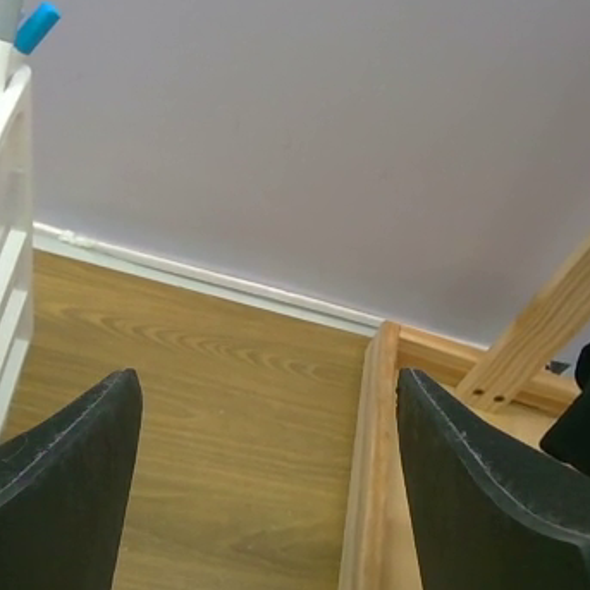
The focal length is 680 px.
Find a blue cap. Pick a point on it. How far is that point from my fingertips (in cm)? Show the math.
Where the fingertips would meet: at (266, 387), depth: about 14.9 cm
Blue cap: at (42, 19), depth: about 37.6 cm
Ahead = object depth - fingertip depth = 37.6 - 14.9 = 22.7 cm
Right of the fingertips: about -13.5 cm
Down from the fingertips: about -17.5 cm
Distance = sqrt(ahead^2 + right^2 + down^2) = sqrt(22.7^2 + (-13.5)^2 + (-17.5)^2) = 31.7 cm
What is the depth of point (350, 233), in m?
0.648
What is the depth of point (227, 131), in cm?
57.9
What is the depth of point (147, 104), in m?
0.567
